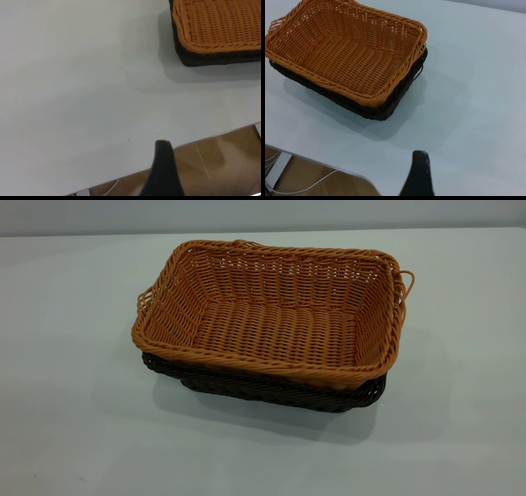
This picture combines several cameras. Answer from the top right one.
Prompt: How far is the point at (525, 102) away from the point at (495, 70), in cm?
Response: About 10.1 centimeters.

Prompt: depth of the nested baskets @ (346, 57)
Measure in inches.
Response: About 22.5 inches.

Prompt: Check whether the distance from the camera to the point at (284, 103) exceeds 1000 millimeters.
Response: No.

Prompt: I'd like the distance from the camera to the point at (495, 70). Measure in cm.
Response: About 58.8 centimeters.

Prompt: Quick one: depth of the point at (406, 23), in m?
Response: About 0.480 meters.

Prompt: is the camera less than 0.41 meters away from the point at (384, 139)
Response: No.

